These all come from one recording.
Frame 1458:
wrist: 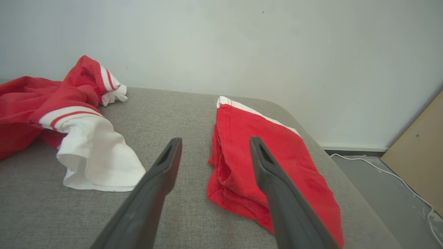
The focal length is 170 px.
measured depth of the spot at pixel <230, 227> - 17.0 cm
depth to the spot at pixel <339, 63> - 55.1 cm
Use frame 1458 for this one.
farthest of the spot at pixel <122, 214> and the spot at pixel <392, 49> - the spot at pixel <392, 49>
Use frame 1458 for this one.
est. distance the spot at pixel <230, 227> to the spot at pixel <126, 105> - 25.9 cm
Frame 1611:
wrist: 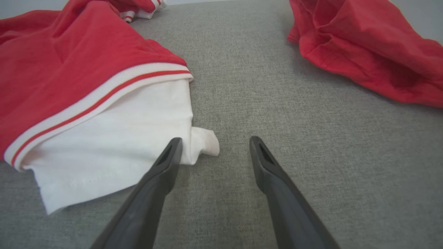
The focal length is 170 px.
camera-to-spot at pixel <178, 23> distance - 23.3 cm
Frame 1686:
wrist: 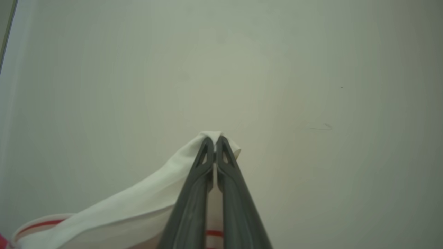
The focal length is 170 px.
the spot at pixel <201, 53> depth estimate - 43.3 cm
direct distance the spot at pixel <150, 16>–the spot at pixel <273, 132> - 43.3 cm
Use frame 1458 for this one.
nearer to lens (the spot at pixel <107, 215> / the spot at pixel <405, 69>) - the spot at pixel <107, 215>
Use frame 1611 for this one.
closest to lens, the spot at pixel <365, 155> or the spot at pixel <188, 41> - the spot at pixel <365, 155>
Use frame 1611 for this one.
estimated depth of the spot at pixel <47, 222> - 10.1 cm
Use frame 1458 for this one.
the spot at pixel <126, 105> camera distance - 29.5 cm
